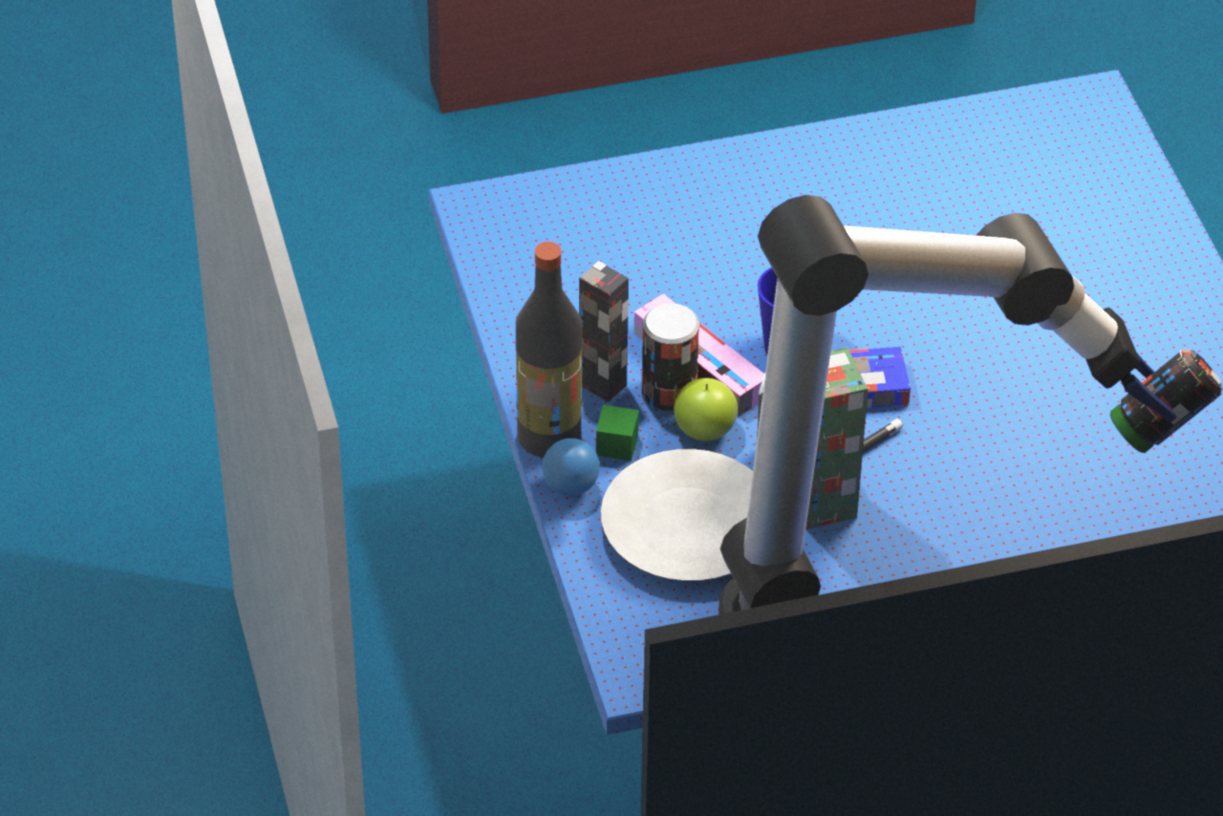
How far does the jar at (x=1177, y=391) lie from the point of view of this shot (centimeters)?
398
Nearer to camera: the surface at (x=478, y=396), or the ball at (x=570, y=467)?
ball at (x=570, y=467)
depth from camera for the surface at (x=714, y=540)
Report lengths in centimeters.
412
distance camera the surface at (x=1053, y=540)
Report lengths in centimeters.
413
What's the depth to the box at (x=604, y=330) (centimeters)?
420
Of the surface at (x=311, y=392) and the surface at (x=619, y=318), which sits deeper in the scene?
surface at (x=619, y=318)
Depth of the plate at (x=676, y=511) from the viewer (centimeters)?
415
